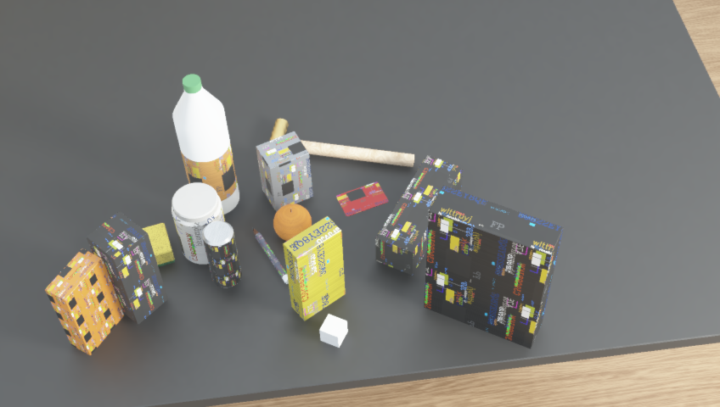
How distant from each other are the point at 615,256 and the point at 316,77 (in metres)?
0.718

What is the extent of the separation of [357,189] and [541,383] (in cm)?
97.9

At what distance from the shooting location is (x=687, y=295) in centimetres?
176.4

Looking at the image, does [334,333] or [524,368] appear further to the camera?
[524,368]

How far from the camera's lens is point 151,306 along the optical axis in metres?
1.753

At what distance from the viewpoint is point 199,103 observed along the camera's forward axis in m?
1.694

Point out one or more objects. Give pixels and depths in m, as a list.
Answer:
- box (85,301): 1.634 m
- cube (333,331): 1.695 m

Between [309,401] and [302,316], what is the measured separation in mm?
923

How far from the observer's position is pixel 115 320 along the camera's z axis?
1.745 m

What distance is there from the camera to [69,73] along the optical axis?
2.139 meters

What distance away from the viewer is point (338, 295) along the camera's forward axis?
1.767 m

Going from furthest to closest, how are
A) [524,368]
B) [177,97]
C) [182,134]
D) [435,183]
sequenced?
1. [524,368]
2. [177,97]
3. [435,183]
4. [182,134]

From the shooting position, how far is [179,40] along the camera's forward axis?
2.195 meters

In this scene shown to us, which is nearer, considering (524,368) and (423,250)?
(423,250)

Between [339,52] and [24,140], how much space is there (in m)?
0.669

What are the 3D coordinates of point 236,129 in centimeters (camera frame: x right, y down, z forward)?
(-24.7, -14.8, 203.0)

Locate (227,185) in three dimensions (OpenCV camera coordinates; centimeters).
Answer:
(-24.1, -3.3, 184.5)

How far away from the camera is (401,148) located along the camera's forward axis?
1.988 m
